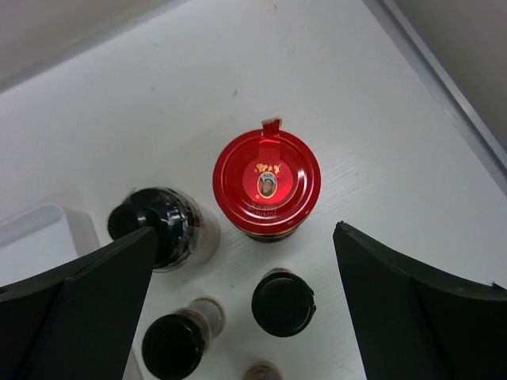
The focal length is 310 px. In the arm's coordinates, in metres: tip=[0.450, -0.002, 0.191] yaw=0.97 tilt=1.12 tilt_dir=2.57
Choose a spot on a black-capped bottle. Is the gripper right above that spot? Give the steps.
Black-capped bottle: at (283, 308)
Where the gripper would land: (263, 253)
Gap right in the picture ≈ 0.017 m
Gap up in the picture ≈ -0.041 m
Picture right, in the arm's axes = (cos(yaw), sin(yaw)) = (cos(0.97), sin(0.97)) = (0.565, 0.825)
Picture up, in the arm's axes = (-sin(yaw), cos(yaw)) = (-0.825, 0.565)
Move = gap right · picture right + gap up · picture up = 0.017 · (0.565, 0.825) + (-0.041) · (-0.825, 0.565) = (0.043, -0.009) m
Target = tip + move = (0.450, -0.002) + (0.043, -0.009) = (0.493, -0.011) m
Length of the move = √(0.043² + (-0.009)²) = 0.044 m
Lined up (within 0.02 m)? 0.044 ≥ 0.02, so no
